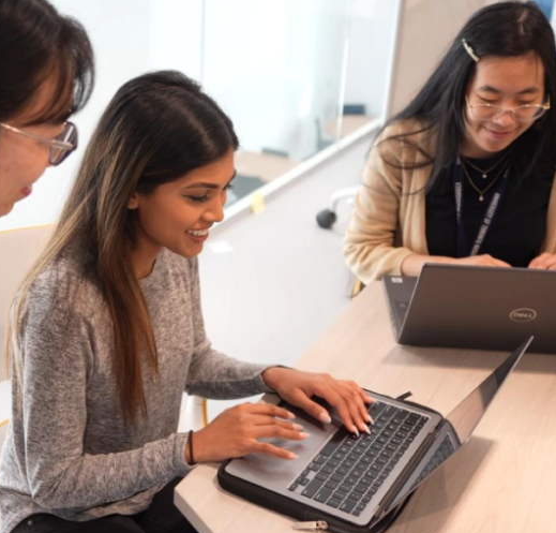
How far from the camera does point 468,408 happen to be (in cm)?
126

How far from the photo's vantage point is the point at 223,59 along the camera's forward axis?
3337 millimetres

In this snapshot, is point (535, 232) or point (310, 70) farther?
point (310, 70)

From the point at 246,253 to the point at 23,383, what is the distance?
220 cm

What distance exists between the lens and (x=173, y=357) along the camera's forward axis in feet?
4.51

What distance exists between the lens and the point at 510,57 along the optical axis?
173cm

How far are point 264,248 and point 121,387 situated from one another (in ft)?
7.21

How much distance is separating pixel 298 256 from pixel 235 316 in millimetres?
552

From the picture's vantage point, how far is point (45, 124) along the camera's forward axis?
2.89 ft

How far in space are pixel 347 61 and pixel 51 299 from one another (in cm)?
336

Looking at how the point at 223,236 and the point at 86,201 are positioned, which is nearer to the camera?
the point at 86,201

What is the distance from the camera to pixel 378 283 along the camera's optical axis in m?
1.79

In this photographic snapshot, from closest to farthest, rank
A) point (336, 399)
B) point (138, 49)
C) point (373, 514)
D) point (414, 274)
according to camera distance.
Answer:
1. point (373, 514)
2. point (336, 399)
3. point (414, 274)
4. point (138, 49)

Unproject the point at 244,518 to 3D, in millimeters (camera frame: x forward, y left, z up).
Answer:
(1111, 45, -338)

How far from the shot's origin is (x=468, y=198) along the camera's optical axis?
6.27ft

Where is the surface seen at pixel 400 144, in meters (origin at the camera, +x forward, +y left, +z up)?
(1.91, -0.28, 0.28)

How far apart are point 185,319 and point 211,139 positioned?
0.32 m

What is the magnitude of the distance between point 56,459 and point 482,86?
113cm

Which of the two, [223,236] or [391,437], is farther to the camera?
[223,236]

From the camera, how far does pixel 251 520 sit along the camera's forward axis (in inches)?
43.6

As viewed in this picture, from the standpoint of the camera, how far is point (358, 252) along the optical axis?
1946mm

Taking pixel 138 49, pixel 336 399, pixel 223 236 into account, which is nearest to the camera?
pixel 336 399

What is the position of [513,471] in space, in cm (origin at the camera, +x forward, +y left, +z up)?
(125, -35, -31)
